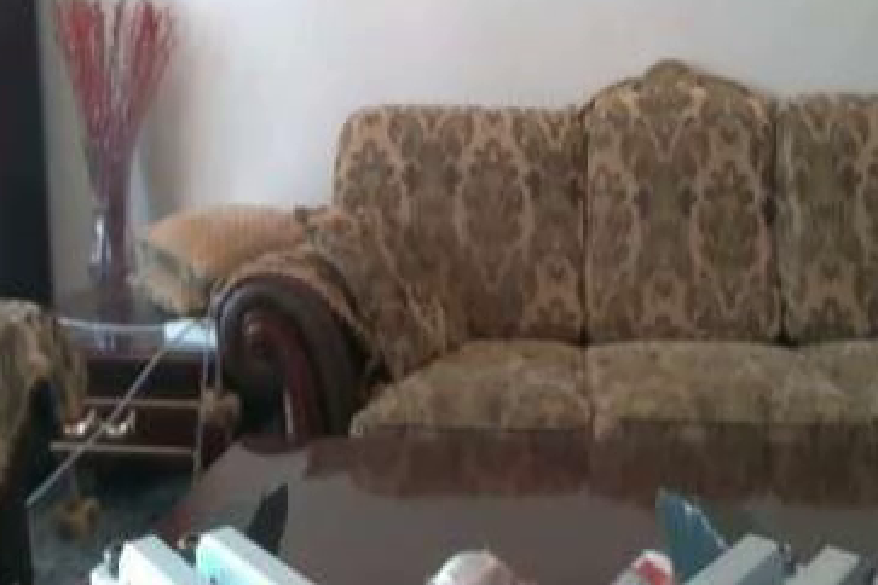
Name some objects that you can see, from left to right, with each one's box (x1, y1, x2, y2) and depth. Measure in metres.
glass side table: [27, 290, 215, 508], 1.859 m
patterned cushion: [135, 205, 302, 314], 2.132 m
patterned cushion: [300, 210, 467, 380], 1.900 m
patterned cushion: [334, 106, 585, 341], 2.239 m
patterned cushion: [351, 341, 590, 445], 1.708 m
patterned cushion: [585, 63, 781, 343], 2.186 m
patterned cushion: [588, 341, 871, 442], 1.645 m

